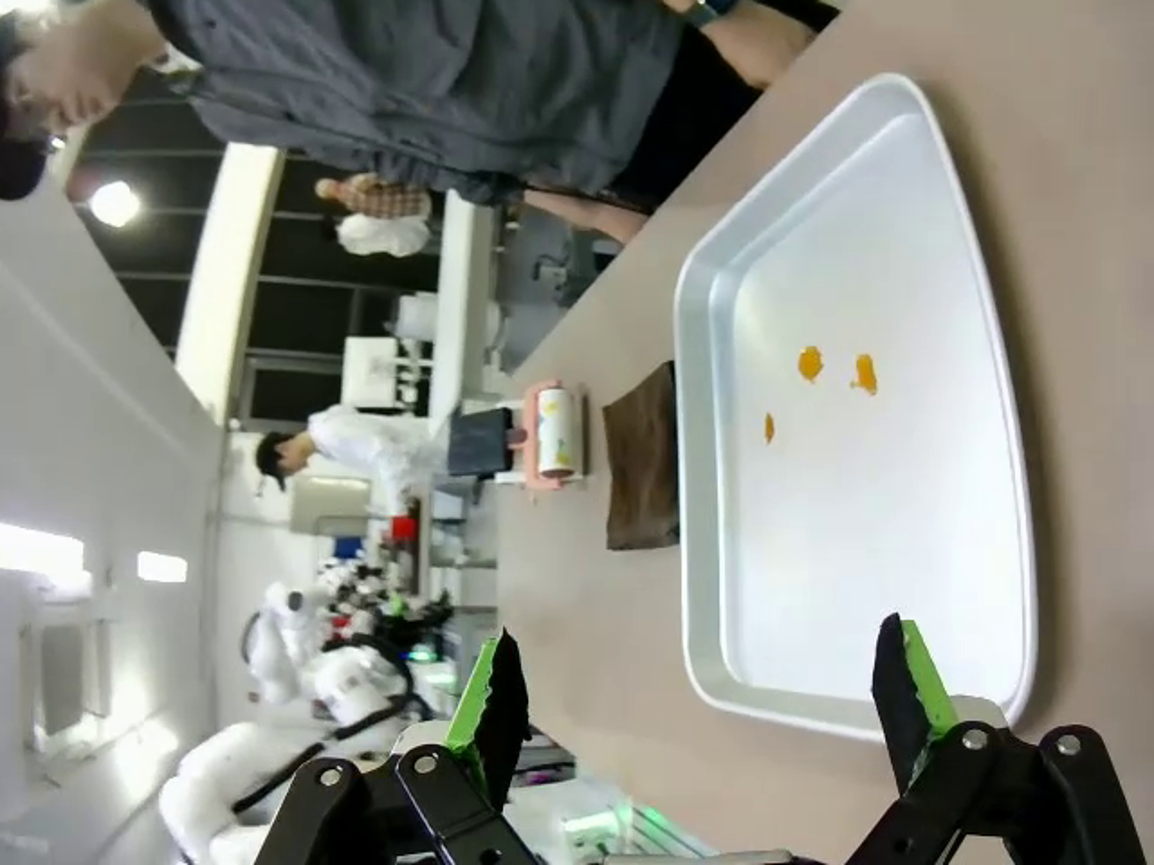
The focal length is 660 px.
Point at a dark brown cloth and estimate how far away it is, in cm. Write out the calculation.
Location: (642, 418)
Edge pixels: (638, 385), (644, 547)
Span in pixels = √((644 - 638)² + (547 - 385)²) = 162 px
Real span ≈ 15.8 cm
Depth = focal length · real span / span in pixels = 660 · 15.8 / 162 = 64.4 cm
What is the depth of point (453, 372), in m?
2.059
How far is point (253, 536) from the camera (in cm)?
542.2
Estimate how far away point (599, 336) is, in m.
0.777
